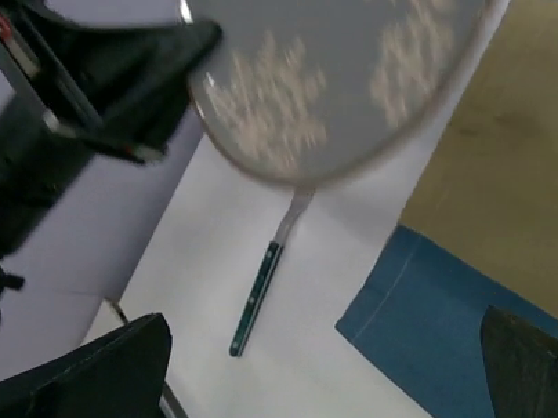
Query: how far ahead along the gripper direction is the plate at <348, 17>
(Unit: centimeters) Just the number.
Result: 13.9
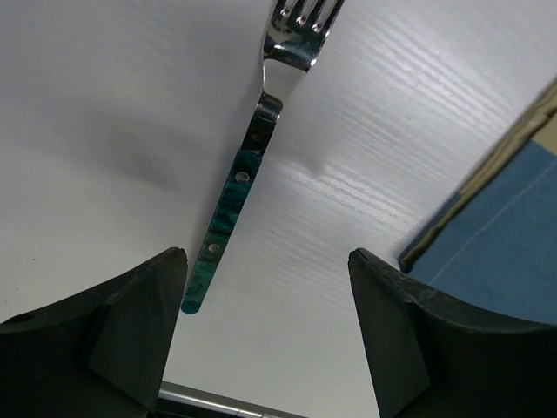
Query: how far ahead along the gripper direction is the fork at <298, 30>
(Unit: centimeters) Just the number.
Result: 6.5
